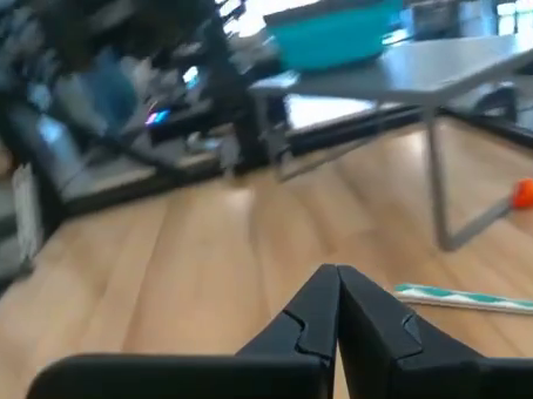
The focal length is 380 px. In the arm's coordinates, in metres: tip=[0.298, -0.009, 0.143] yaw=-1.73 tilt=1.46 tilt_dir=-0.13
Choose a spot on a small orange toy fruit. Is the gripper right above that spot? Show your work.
Small orange toy fruit: pixel (528, 193)
Going straight down, the gripper lands: below the picture
Offset right in the picture ~ 0.194 m
Offset up in the picture ~ 0.268 m
Picture right, in the arm's axes = (cos(yaw), sin(yaw)) = (cos(-1.73), sin(-1.73)) = (-0.159, -0.987)
Picture up, in the arm's axes = (-sin(yaw), cos(yaw)) = (0.987, -0.159)
Move = offset right * picture right + offset up * picture up = 0.194 * (-0.159, -0.987) + 0.268 * (0.987, -0.159) = (0.234, -0.234) m
Goal = tip + move = (0.298, -0.009) + (0.234, -0.234) = (0.532, -0.243) m
Length of the move = sqrt(0.234**2 + (-0.234)**2) = 0.331 m
Lined up (within 0.02 m)? 0.331 >= 0.02, so no
